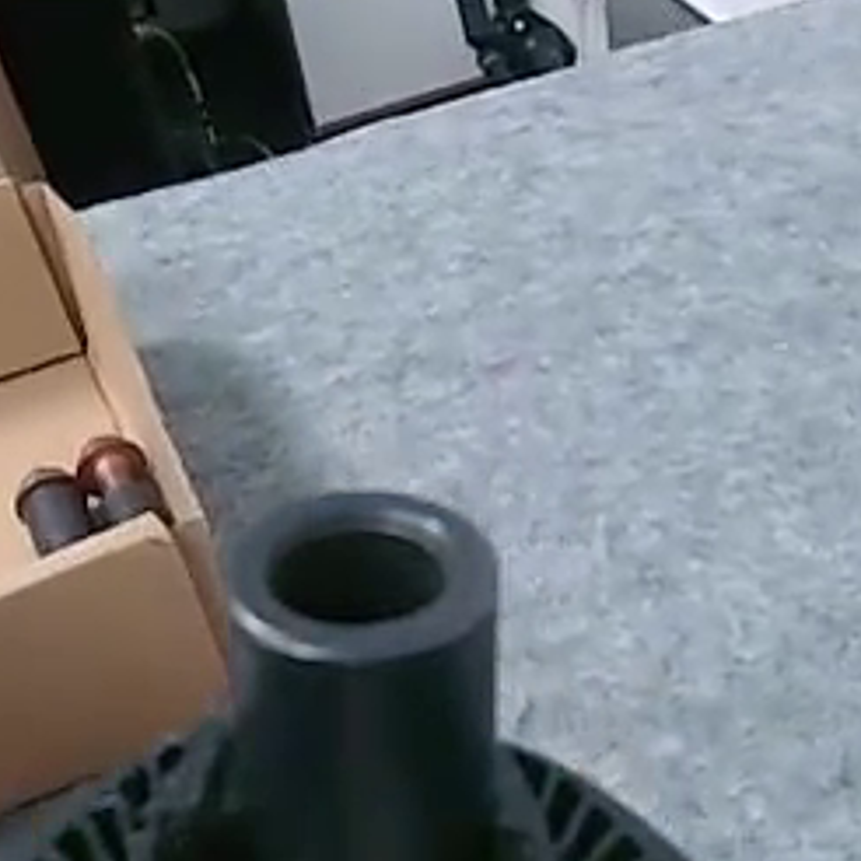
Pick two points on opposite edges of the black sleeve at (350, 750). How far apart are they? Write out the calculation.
Physical span ≈ 2.0 cm
Edge pixels: (232, 749), (495, 752)
Span in the image = √((495 − 232)² + (752 − 749)²) = 263 px
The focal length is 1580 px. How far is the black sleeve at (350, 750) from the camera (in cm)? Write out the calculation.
Distance from the camera = focal length × physical span / span in the image = 1580 × 2.0 / 263 = 12.0 cm
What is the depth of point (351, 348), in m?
0.500
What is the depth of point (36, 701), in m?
0.370
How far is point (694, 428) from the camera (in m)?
0.444
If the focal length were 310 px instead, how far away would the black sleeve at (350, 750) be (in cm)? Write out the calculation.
Distance from the camera = focal length × physical span / span in the image = 310 × 2.0 / 263 = 2.4 cm
